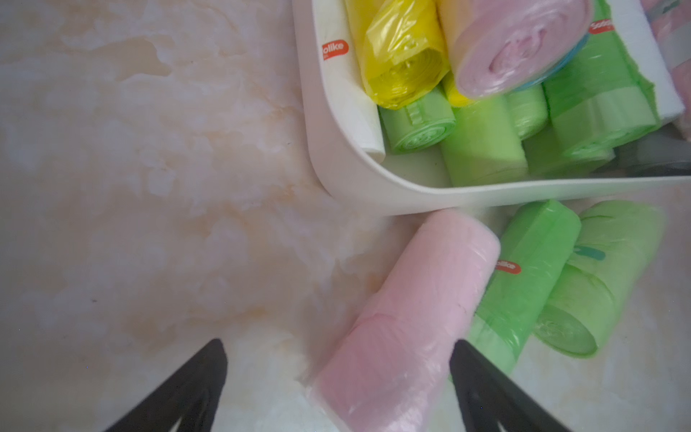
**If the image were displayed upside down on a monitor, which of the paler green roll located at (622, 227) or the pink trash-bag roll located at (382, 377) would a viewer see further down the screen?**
the paler green roll

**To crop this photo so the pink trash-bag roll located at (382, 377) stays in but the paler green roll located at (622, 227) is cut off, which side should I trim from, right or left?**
right

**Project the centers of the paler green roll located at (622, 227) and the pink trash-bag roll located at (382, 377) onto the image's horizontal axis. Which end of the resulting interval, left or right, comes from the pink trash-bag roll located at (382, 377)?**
left

